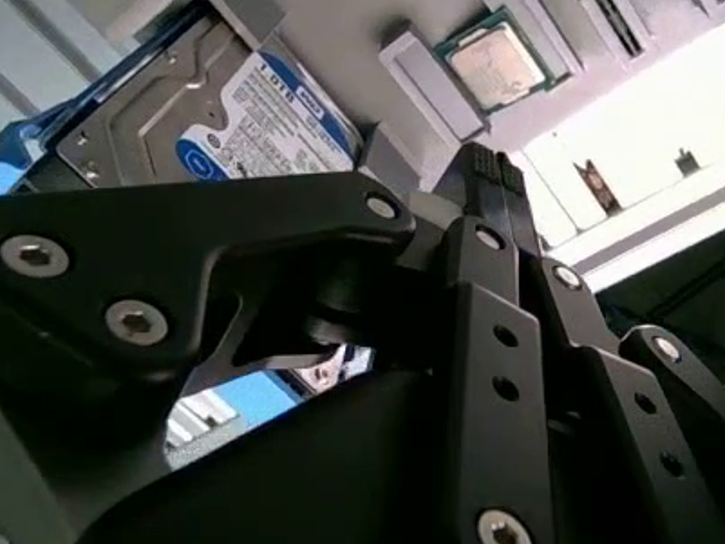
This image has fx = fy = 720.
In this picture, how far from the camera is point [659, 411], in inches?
Roughly 3.7 in.
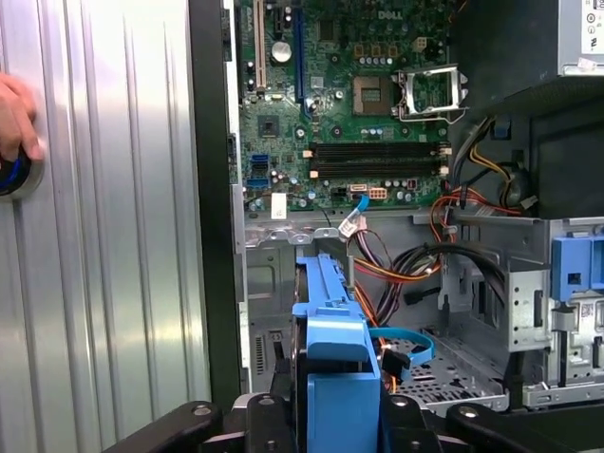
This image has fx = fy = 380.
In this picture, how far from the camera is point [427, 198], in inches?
Roughly 16.4 in.
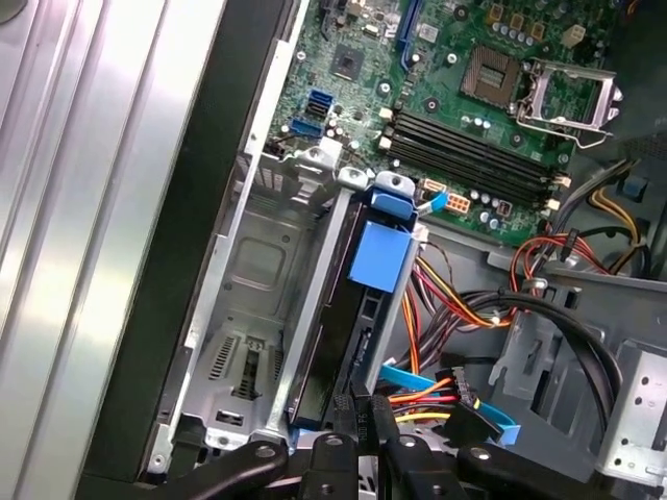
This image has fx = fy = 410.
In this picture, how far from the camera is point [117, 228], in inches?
Roughly 12.2 in.
